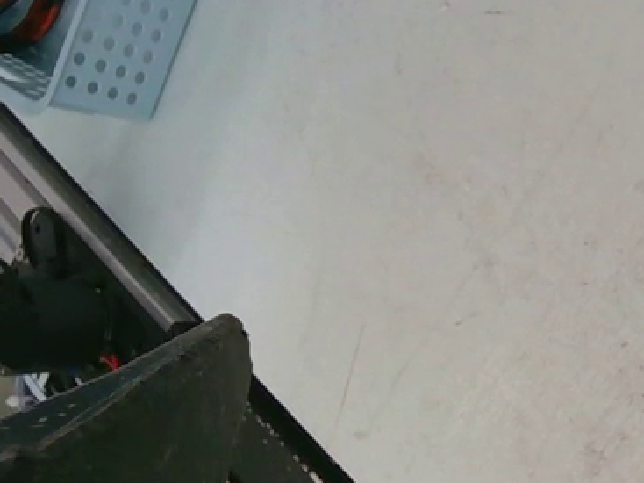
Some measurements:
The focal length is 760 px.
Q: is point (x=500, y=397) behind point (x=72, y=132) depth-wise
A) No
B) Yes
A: A) No
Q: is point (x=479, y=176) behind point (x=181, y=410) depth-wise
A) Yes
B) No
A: A) Yes
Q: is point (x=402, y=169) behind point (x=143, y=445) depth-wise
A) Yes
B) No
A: A) Yes
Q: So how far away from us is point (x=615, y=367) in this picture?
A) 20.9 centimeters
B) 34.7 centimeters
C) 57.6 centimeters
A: B) 34.7 centimeters
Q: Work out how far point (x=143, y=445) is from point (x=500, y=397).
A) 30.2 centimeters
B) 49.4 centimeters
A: A) 30.2 centimeters
